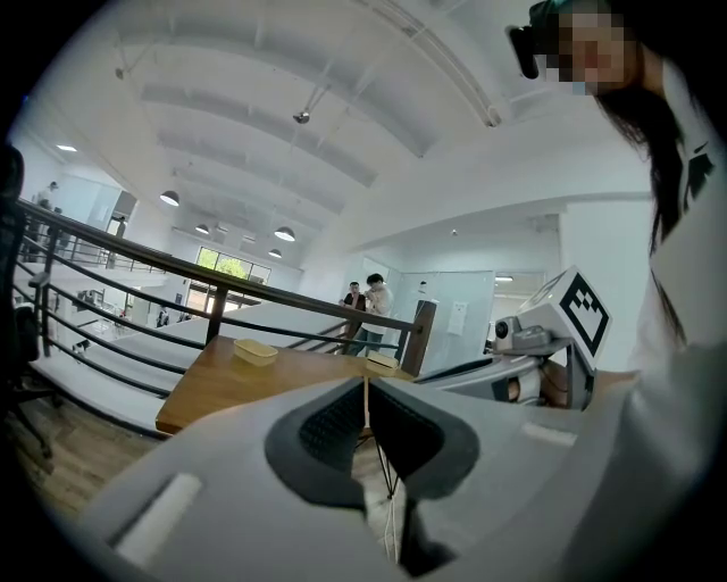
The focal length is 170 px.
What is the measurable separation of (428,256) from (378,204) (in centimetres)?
181.6

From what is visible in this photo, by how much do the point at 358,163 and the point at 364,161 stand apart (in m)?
0.126

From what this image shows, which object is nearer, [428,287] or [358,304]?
[358,304]

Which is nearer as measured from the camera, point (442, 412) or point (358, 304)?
point (442, 412)

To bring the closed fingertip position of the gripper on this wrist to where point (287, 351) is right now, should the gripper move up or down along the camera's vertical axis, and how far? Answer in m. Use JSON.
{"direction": "down", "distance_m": 0.238}

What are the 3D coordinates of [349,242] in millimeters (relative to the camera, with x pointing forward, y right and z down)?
(3247, -302, -956)

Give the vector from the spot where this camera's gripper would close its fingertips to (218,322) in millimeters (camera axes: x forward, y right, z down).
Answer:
(609, -760, 104)

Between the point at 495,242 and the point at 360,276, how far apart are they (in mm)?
2891

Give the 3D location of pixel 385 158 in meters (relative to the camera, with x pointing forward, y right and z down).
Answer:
(2.476, 0.353, -2.270)

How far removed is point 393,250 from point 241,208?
4.646 meters

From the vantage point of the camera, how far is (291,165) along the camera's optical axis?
285.9 centimetres

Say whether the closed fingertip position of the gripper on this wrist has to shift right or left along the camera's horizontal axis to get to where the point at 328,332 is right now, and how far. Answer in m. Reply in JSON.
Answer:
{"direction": "left", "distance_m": 0.560}

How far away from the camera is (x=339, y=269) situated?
3.718 m

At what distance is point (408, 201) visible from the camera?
6.975 ft

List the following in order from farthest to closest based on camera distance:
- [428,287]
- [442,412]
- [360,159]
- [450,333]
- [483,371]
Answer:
[428,287] > [450,333] > [360,159] > [483,371] > [442,412]

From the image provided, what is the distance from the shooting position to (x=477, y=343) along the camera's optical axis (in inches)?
103.64

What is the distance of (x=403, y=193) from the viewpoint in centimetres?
224.8

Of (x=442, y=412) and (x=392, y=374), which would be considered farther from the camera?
(x=392, y=374)

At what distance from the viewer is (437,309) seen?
3.412 m

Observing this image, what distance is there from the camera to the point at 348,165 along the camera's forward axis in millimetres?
2825

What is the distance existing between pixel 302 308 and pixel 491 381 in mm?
1001

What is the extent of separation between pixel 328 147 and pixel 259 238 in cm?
415.9

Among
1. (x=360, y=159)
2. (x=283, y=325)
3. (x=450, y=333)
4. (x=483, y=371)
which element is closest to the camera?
(x=483, y=371)

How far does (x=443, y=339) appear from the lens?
315.9cm

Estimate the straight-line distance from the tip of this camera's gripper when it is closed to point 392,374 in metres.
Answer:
0.791

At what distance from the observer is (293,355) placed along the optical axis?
0.744m

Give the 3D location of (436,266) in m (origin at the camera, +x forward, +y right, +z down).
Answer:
(3.633, 1.602, -0.564)
